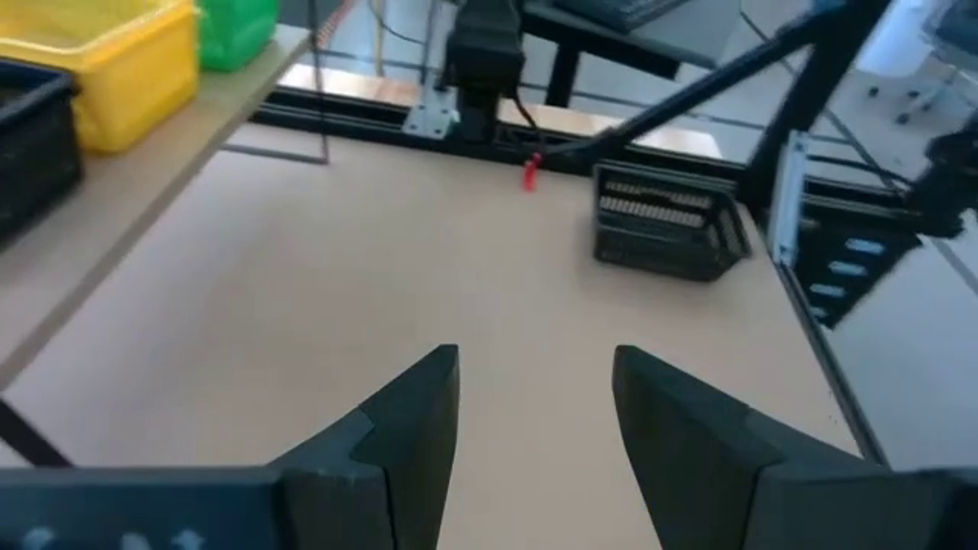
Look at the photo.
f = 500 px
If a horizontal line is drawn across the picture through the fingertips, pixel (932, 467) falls below it.
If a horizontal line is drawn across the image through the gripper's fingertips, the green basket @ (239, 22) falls above it.
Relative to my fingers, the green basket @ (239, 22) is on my left.
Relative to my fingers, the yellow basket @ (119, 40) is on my left.
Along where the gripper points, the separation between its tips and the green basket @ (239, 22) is 320 millimetres.
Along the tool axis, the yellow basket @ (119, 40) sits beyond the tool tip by 193 millimetres.
